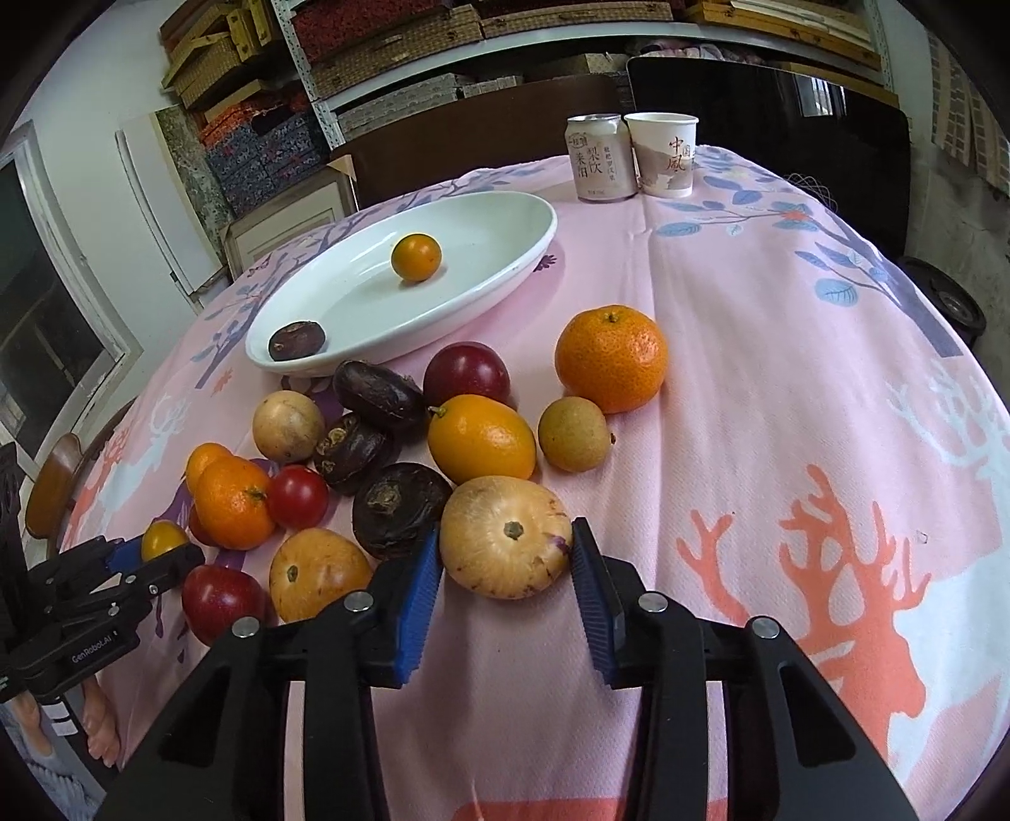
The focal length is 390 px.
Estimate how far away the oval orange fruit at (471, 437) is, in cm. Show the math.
True size ≈ 3.8 cm
Endpoints: (427, 441), (533, 433)
Size in pixels = √((533 − 427)² + (441 − 433)²) = 106 px
Depth = focal length × true size ÷ size in pixels = 390 × 3.8 ÷ 106 = 14.0 cm
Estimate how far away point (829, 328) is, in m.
0.146
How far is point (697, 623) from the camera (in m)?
0.067
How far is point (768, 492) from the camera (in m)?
0.116
